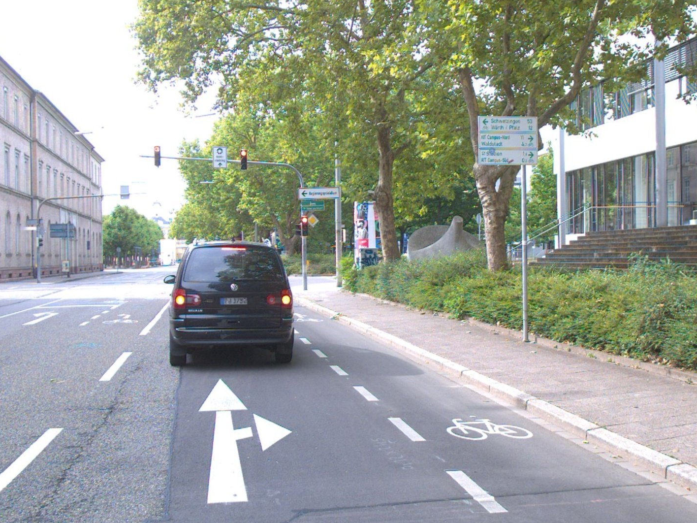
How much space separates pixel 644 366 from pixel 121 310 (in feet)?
56.1

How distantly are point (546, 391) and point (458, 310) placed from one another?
8279 millimetres

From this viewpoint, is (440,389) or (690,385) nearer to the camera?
(690,385)

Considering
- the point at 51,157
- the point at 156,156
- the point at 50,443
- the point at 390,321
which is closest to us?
the point at 50,443

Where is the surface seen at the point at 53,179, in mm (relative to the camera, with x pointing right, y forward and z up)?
(-25164, 69656, 6672)

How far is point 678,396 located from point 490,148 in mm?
5889

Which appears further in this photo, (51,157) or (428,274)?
(51,157)

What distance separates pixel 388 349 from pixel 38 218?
2164 inches

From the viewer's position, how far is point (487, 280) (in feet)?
52.7

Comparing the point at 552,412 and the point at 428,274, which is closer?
the point at 552,412

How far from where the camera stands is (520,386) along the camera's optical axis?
355 inches

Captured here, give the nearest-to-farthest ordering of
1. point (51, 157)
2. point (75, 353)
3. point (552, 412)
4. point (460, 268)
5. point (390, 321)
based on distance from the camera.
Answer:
1. point (552, 412)
2. point (75, 353)
3. point (390, 321)
4. point (460, 268)
5. point (51, 157)

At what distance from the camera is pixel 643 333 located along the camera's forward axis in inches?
391

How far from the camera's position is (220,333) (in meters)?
10.5

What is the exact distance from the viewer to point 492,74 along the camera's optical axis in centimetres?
1584

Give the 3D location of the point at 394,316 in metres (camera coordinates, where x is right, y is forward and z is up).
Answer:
(1.07, 18.51, -1.23)

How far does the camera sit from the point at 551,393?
27.8 feet

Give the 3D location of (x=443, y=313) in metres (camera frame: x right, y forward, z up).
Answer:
(2.16, 17.97, -1.13)

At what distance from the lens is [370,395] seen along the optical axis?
8.96 m

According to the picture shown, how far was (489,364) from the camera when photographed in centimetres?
1074

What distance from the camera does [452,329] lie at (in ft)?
49.7

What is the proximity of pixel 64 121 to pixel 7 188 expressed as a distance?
20029 mm

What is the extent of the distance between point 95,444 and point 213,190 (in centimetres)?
7064
